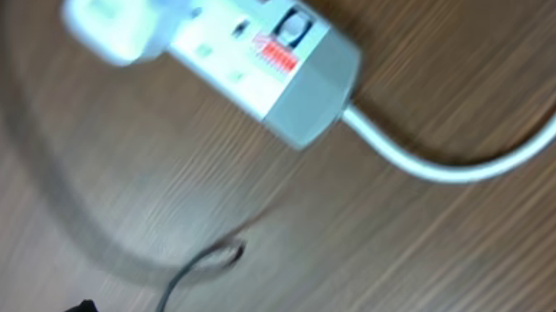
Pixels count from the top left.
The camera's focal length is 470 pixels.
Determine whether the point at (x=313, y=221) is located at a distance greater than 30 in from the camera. no
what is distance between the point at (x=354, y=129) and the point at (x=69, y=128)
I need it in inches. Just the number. 8.0
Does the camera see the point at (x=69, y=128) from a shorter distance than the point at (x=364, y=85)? no
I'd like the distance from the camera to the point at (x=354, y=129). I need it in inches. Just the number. 11.3
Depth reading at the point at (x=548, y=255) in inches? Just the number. 10.8
